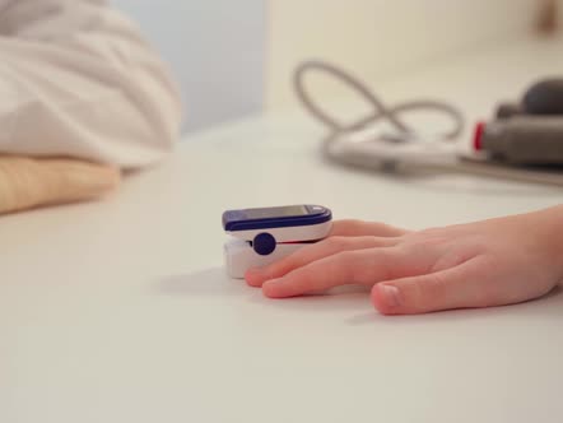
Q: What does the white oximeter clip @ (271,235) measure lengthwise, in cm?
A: 5.9 cm
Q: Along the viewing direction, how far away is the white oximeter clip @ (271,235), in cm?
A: 76.0 cm
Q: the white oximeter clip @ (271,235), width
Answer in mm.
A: 28 mm
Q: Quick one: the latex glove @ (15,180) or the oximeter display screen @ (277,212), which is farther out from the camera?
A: the latex glove
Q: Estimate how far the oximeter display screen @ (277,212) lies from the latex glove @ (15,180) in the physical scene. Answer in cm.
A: 19.9 cm
